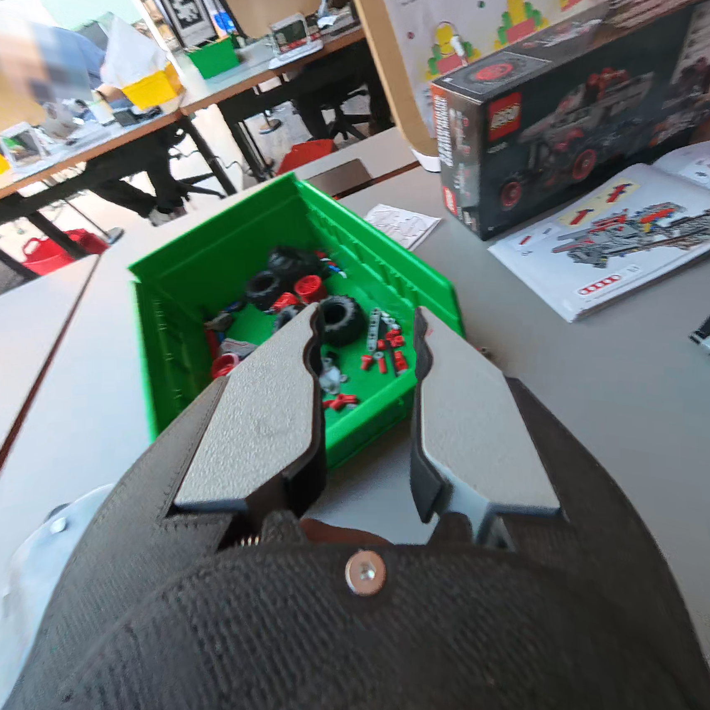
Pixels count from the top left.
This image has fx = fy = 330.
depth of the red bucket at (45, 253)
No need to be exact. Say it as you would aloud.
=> two thousand three hundred sixty-two millimetres
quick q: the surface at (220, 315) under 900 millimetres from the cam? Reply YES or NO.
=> YES
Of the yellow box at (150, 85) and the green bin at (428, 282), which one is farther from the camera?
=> the yellow box
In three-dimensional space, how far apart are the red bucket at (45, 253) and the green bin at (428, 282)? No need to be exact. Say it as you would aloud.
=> three thousand one hundred eight millimetres
